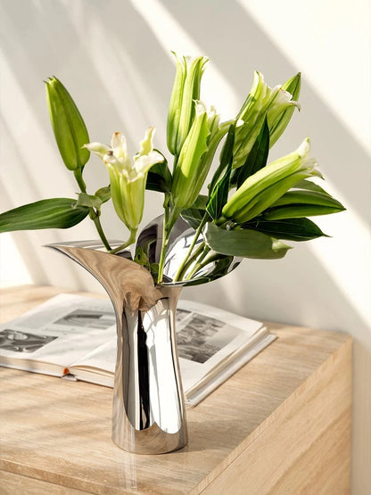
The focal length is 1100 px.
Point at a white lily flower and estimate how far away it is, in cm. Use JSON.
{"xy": [127, 175], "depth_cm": 118.0}
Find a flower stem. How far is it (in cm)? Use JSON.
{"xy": [92, 210], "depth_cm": 124.8}
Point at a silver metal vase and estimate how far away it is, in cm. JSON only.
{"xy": [147, 334], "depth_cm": 132.0}
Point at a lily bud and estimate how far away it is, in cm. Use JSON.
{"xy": [196, 156], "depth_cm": 121.3}
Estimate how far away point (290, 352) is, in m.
1.680
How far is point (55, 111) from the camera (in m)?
1.232
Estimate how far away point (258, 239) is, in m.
1.191
